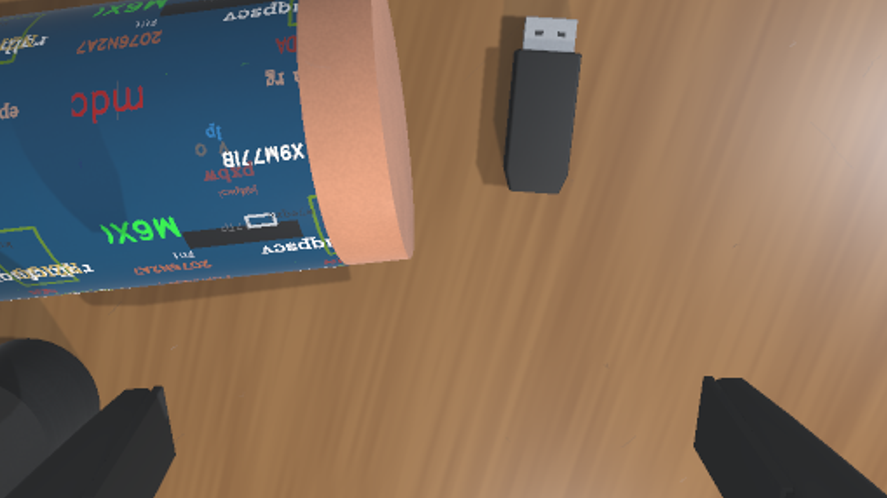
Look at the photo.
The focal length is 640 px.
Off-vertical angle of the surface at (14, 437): 90 deg
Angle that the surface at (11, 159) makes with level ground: 3 deg
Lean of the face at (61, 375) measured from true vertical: 0 deg
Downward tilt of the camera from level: 74 deg
